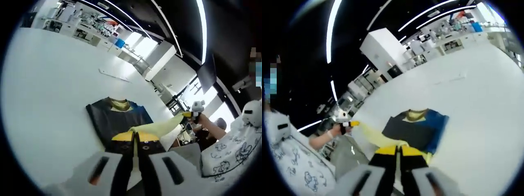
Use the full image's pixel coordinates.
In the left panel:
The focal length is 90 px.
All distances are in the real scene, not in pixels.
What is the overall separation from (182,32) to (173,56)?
2466mm

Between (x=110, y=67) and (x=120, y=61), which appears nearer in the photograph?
(x=110, y=67)

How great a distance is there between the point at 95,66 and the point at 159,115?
583 millimetres

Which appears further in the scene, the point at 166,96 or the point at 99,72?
the point at 166,96

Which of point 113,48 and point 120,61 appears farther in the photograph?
point 113,48

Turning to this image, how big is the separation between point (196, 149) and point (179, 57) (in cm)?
581.1

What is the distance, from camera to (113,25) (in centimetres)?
488.8

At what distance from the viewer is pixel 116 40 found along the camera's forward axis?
7.928 ft

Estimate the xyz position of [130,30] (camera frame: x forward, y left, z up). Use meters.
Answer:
(5.912, 0.332, 5.687)

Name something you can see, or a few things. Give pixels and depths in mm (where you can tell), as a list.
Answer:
- garment [118,118]: 335 mm
- white counter [49,81]

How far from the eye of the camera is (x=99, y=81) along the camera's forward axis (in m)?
0.430

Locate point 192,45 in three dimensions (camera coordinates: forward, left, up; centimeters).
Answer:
(267.4, -258.3, 223.0)

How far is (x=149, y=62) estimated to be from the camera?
449.2 cm

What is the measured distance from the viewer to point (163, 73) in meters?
5.229

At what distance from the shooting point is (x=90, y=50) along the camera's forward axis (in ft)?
2.146

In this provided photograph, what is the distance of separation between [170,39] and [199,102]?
177.96 inches

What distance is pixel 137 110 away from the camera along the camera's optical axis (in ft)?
1.532

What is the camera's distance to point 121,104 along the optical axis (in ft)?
1.360
